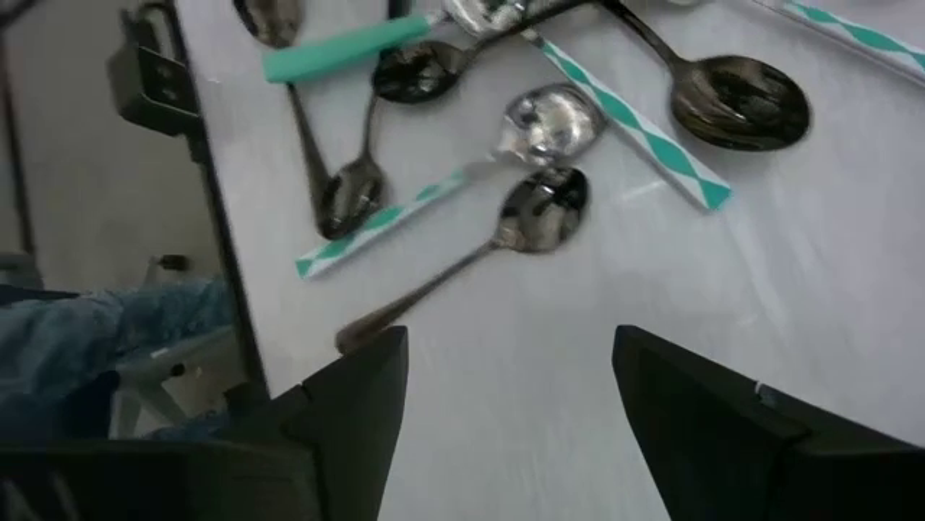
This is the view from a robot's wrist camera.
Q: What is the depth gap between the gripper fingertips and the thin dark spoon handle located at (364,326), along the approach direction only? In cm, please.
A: 15.2 cm
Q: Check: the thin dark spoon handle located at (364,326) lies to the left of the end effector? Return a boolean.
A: True
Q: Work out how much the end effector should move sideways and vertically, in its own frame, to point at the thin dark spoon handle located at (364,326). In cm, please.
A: 7.0 cm left, 7.7 cm down
